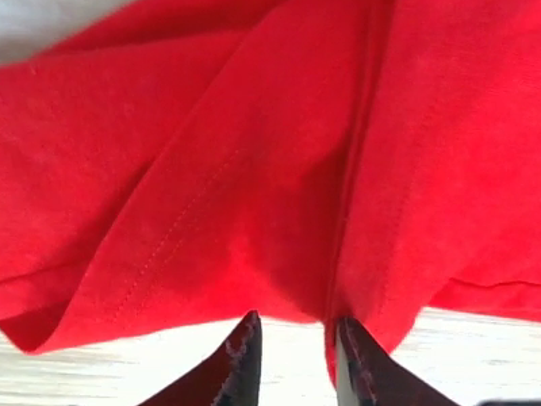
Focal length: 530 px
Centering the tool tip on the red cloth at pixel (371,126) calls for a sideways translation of 1.9 centimetres to the right.
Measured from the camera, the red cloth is 13.9 centimetres away.
